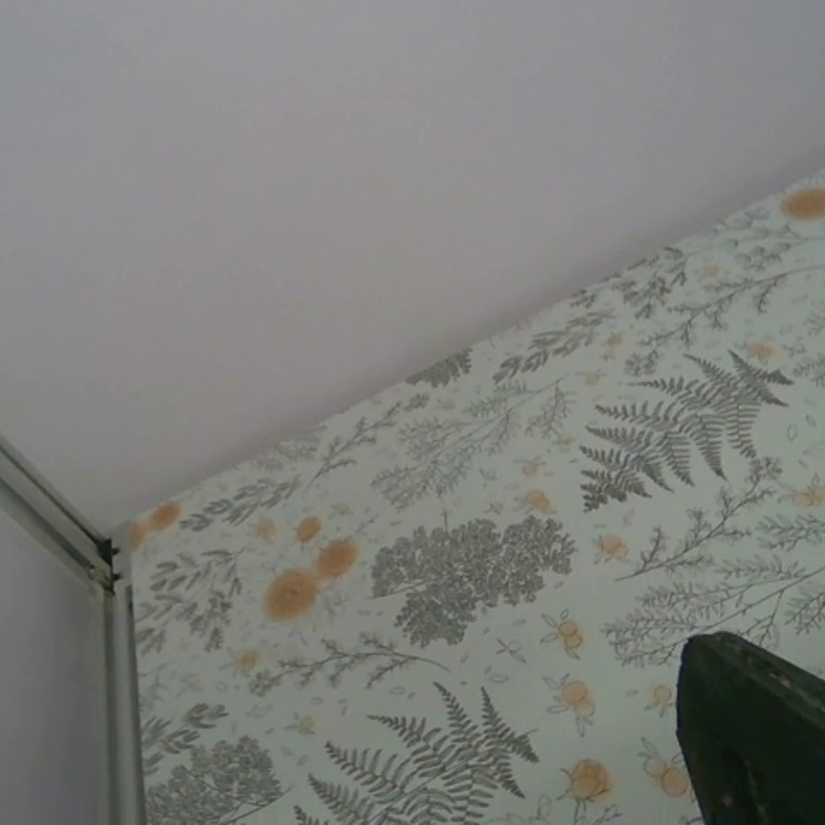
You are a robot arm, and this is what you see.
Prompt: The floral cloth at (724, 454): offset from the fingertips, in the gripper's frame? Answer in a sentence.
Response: It's 24.7 cm to the right, 14.4 cm down and 33.0 cm forward in the gripper's frame.

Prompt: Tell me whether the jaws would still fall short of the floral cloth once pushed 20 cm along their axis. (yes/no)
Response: yes

